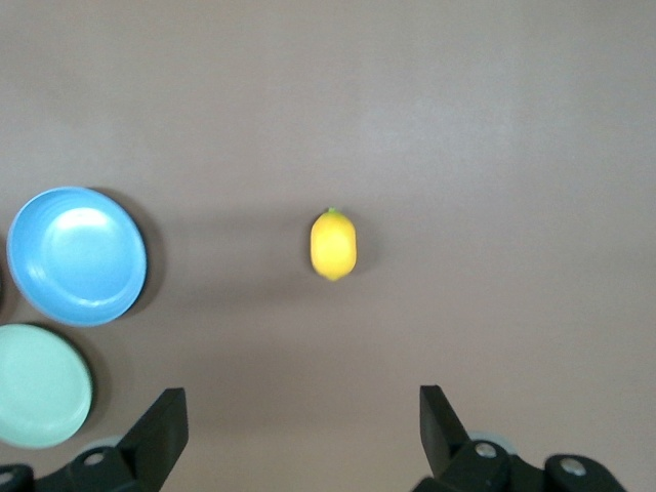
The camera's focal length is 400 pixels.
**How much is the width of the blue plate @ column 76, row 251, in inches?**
Somewhere near 7.7 inches.

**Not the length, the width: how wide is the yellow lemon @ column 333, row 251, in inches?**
My estimate is 2.2 inches.

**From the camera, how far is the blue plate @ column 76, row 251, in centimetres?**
56.4 centimetres or so.

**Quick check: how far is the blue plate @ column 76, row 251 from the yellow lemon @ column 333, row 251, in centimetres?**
It's about 37.7 centimetres.

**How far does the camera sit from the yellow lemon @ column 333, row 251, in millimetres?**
The camera is 483 millimetres from the yellow lemon @ column 333, row 251.

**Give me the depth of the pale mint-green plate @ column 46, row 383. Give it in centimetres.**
The pale mint-green plate @ column 46, row 383 sits about 60.4 centimetres away.

